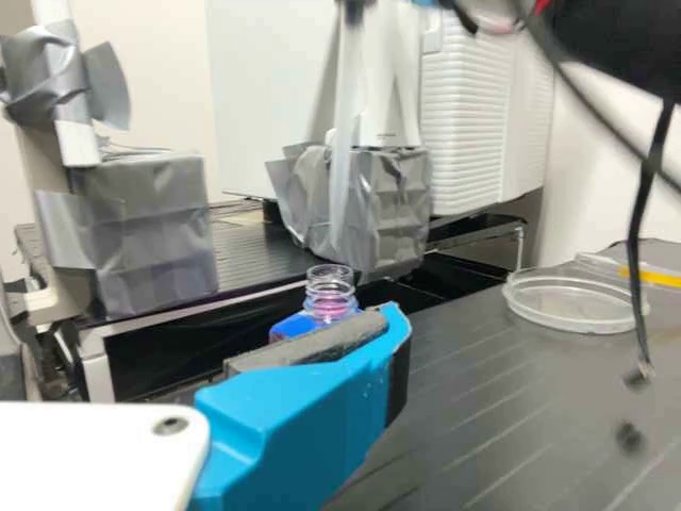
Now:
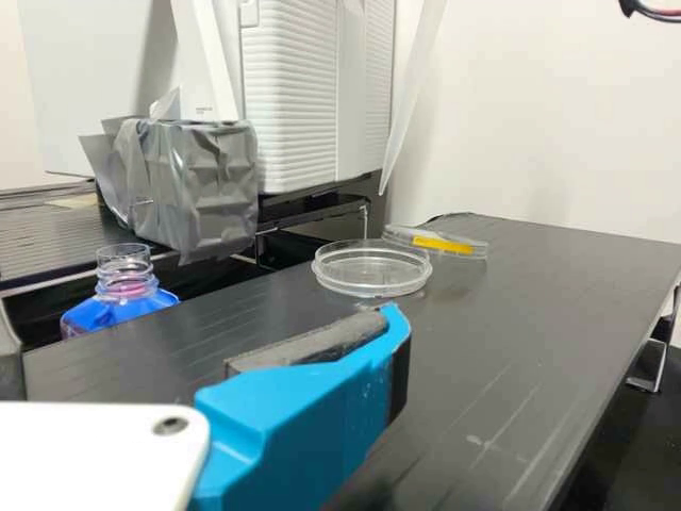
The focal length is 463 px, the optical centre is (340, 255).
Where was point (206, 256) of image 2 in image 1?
[382, 276]
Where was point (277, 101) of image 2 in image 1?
[452, 124]
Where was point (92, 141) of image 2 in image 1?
[275, 166]
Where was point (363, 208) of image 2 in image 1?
[518, 229]
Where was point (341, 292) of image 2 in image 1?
[539, 323]
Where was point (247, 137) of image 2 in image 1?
[425, 161]
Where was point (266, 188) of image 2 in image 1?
[435, 211]
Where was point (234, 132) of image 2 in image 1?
[414, 156]
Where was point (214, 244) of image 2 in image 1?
[389, 265]
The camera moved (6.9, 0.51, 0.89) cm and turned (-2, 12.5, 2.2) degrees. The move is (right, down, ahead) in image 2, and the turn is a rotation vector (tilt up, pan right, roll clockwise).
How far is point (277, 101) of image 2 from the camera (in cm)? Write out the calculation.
Same point in image 1: (452, 124)
Lens distortion: small
Corrected for the turn = (452, 124) rotated by (2, -12.5, -2.2) degrees = (344, 108)
Parallax in x = 344 - 277 = 67 px
Pixels from centre = 344 - 340 = 4 px
Depth = (focal length · move right - pixels from centre · move ahead) / parallax = (463 · 6.9 - 4 · 0.89) / 67 = (3194.7 - 3.56) / 67 = 3191.14 / 67 = 47.6 cm
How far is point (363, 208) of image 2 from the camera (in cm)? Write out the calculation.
Same point in image 1: (518, 229)
Lens distortion: small
Corrected for the turn = (518, 229) rotated by (2, -12.5, -2.2) degrees = (408, 210)
Parallax in x = 408 - 363 = 45 px
Pixels from centre = 408 - 340 = 68 px
Depth = (focal length · move right - pixels from centre · move ahead) / parallax = (463 · 6.9 - 68 · 0.89) / 45 = (3194.7 - 60.52) / 45 = 3134.18 / 45 = 69.6 cm
